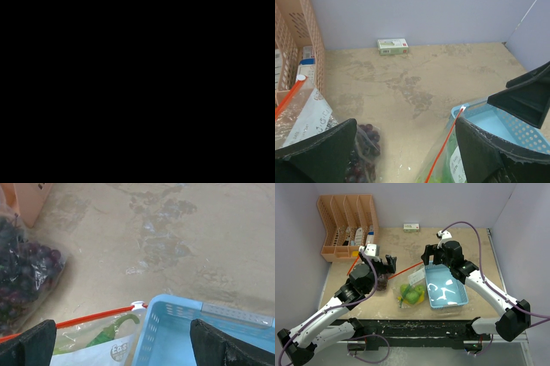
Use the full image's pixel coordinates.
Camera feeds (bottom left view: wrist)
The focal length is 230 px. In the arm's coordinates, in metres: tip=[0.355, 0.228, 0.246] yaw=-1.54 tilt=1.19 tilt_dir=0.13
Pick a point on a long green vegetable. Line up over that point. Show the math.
Long green vegetable: at (115, 328)
Spot straight below the gripper: (160, 349)
Gap right in the image ≈ -0.036 m
Gap up in the image ≈ 0.014 m
Image right, in the arm's axes = (cos(yaw), sin(yaw)) = (cos(-1.54), sin(-1.54)) = (0.031, -1.000)
Image up, in the arm's axes = (-sin(yaw), cos(yaw)) = (1.000, 0.031)
Move = gap right × image right + gap up × image up = -0.036 × (0.031, -1.000) + 0.014 × (1.000, 0.031) = (0.013, 0.036) m
Goal = tip + move = (0.355, 0.228) + (0.013, 0.036) = (0.368, 0.264) m
Length of the move = √(0.013² + 0.036²) = 0.038 m
Already lined up (within 0.02 m)? 0.038 ≥ 0.02, so no
